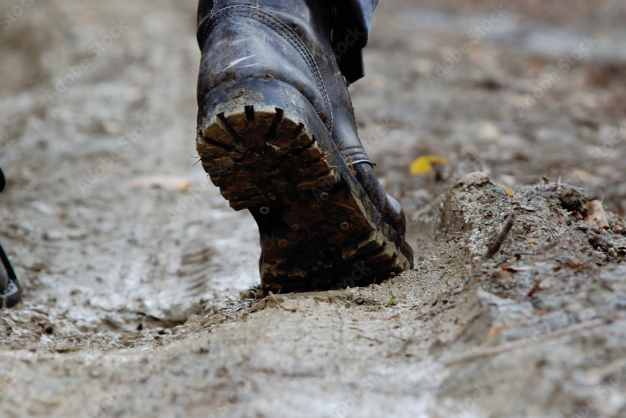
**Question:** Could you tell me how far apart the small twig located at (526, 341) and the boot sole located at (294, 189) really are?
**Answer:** 0.206m

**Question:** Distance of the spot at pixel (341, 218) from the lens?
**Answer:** 0.703m

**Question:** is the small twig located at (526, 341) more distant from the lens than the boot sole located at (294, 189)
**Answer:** No

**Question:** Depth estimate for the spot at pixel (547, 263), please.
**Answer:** 0.620m

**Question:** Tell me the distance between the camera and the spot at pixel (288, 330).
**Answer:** 0.626m

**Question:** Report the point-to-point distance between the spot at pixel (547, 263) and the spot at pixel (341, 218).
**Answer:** 0.156m

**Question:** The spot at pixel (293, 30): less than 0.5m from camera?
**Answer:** No

